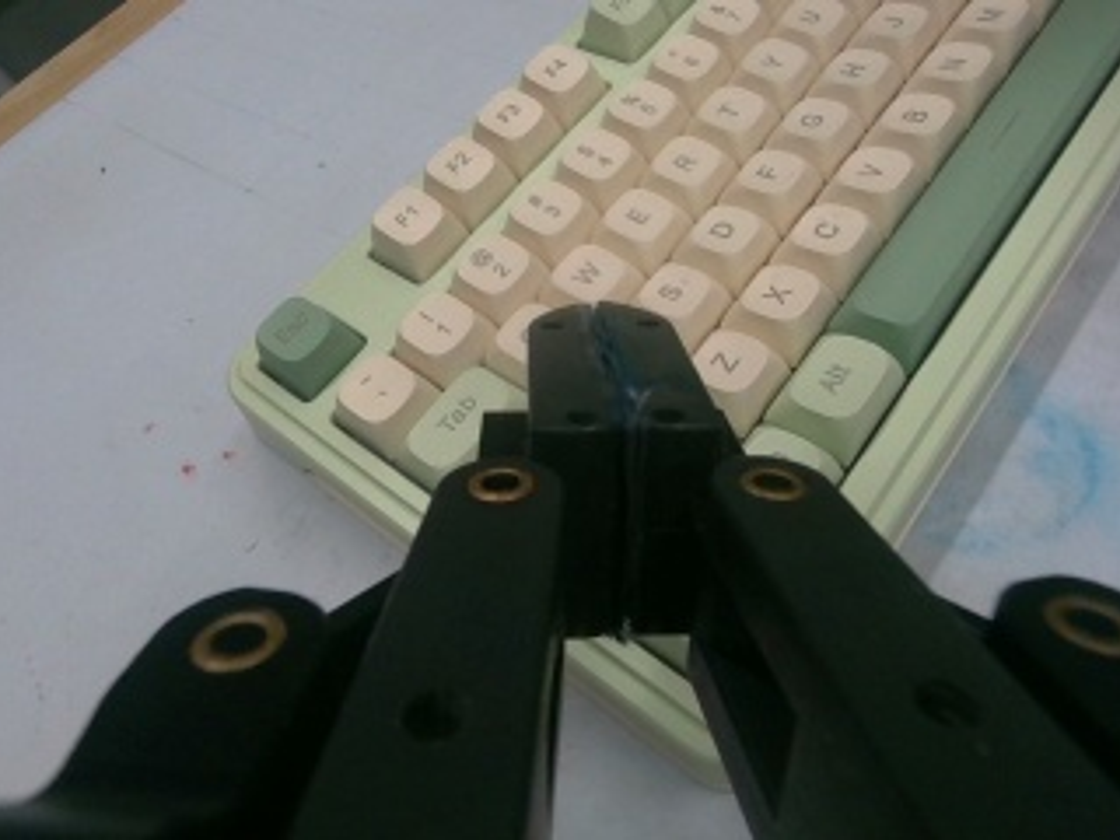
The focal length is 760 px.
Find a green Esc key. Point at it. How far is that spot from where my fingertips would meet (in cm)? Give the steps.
Where the fingertips would meet: at (587, 387), depth ≈ 10.8 cm
Green Esc key: at (306, 344), depth ≈ 16.5 cm
Ahead = object depth - fingertip depth = 16.5 - 10.8 = 5.7 cm
Right of the fingertips ≈ -5.9 cm
Down from the fingertips ≈ -1.2 cm
Straight-line distance = √(ahead² + right² + down²) = √(5.7² + (-5.9)² + (-1.2)²) = 8.3 cm
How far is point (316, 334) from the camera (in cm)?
16.6
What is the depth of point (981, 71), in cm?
16.7
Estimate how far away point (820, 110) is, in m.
0.173
